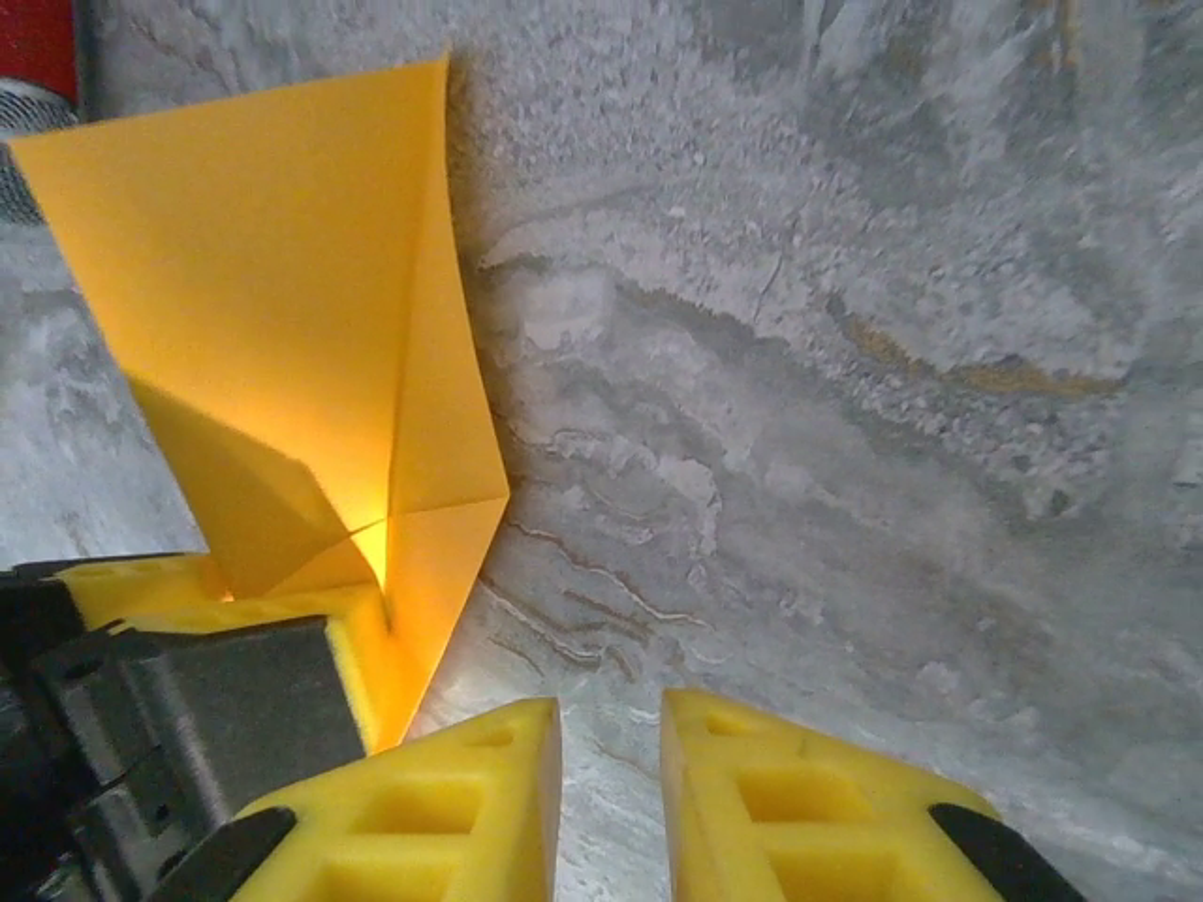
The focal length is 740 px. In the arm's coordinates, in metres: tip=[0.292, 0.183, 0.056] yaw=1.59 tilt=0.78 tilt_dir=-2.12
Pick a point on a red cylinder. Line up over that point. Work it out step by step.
Red cylinder: at (34, 38)
Where the gripper would land: (768, 646)
Error right in the picture ≈ -0.277 m
Error up in the picture ≈ 0.180 m
Picture right, in the arm's axes = (cos(yaw), sin(yaw)) = (cos(1.59), sin(1.59)) = (-0.019, 1.000)
Picture up, in the arm's axes = (-sin(yaw), cos(yaw)) = (-1.000, -0.019)
Move = error right × picture right + error up × picture up = -0.277 × (-0.019, 1.000) + 0.180 × (-1.000, -0.019) = (-0.175, -0.280) m
Target = tip + move = (0.292, 0.183) + (-0.175, -0.280) = (0.117, -0.097) m
Distance to move = √((-0.175)² + (-0.280)²) = 0.330 m
Lined up before the move (within 0.02 m)? 0.330 ≥ 0.02, so no
